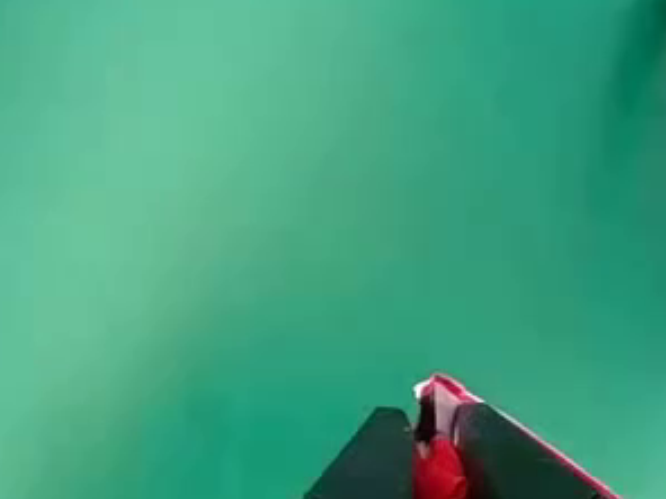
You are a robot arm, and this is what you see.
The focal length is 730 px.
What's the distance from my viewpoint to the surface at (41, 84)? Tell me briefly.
Somewhere near 18.1cm.

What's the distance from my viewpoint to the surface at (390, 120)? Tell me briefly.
Somewhere near 19.8cm.

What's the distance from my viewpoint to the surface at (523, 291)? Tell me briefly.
Somewhere near 19.9cm.

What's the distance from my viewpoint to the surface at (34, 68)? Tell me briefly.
Somewhere near 18.1cm.

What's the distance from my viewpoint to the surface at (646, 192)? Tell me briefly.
Somewhere near 21.0cm.

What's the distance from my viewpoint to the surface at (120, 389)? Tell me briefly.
Somewhere near 17.5cm.

